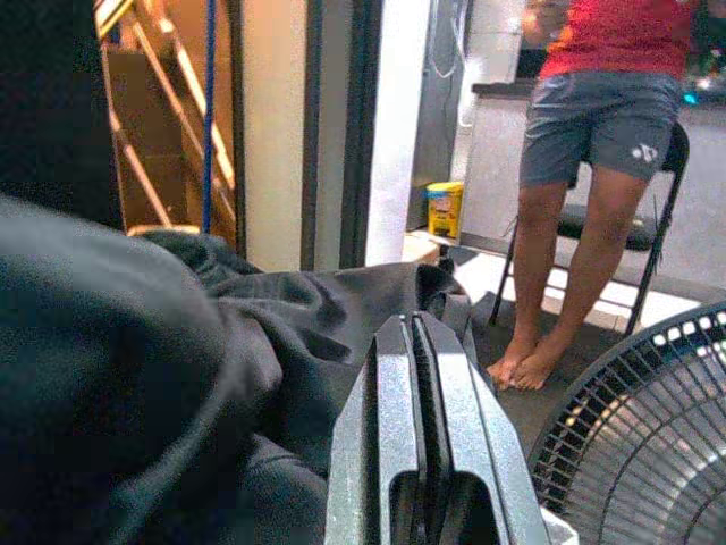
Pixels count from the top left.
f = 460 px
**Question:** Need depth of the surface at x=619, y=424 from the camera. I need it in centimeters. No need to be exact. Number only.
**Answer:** 29

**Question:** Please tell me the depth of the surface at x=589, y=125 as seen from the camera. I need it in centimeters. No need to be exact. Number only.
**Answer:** 112

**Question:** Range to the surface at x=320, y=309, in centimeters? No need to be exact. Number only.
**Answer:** 26

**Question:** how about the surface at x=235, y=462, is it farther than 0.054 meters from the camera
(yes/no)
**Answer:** Yes

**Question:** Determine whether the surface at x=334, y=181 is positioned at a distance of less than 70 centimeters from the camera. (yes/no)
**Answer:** No

